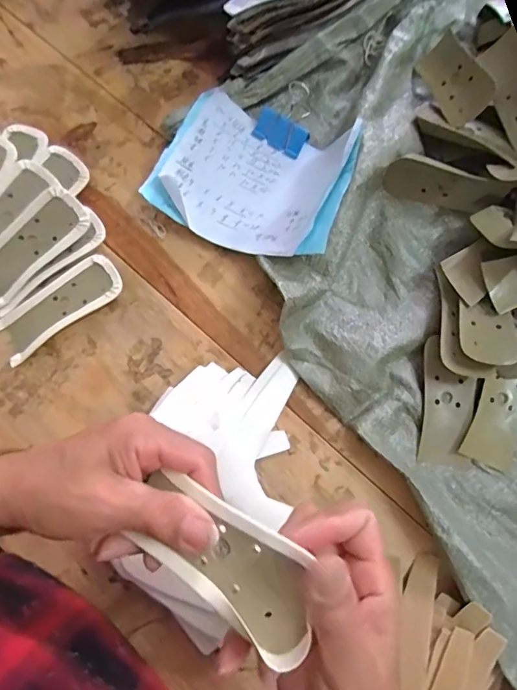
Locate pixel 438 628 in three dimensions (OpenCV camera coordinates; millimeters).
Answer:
(129, 203, 324)

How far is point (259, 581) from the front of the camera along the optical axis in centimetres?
21.8

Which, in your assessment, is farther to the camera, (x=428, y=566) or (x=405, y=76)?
(x=405, y=76)

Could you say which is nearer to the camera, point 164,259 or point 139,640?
point 139,640

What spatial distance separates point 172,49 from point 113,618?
0.549 meters

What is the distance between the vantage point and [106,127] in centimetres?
45.9

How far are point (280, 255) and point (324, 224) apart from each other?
44mm

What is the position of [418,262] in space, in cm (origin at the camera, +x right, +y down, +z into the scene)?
(14.5, -7.4, 41.1)

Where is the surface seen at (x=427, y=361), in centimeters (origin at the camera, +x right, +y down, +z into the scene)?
(14.3, 1.4, 38.2)

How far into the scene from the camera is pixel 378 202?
1.402ft

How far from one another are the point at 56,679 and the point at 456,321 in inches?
13.86

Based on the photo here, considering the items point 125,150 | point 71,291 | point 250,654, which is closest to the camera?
point 250,654

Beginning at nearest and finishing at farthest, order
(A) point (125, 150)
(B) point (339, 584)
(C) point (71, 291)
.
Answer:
1. (B) point (339, 584)
2. (C) point (71, 291)
3. (A) point (125, 150)

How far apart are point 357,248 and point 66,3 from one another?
43.2cm

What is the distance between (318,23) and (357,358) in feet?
1.098

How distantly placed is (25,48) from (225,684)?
63.1 cm

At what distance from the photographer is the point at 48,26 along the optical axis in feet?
1.624

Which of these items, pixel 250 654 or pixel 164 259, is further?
pixel 164 259

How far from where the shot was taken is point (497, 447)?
369mm

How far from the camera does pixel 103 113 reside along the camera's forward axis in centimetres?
46.5

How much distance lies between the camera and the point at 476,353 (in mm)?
351

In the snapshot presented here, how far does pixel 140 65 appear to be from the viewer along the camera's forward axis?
483 mm

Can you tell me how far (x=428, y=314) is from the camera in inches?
15.60
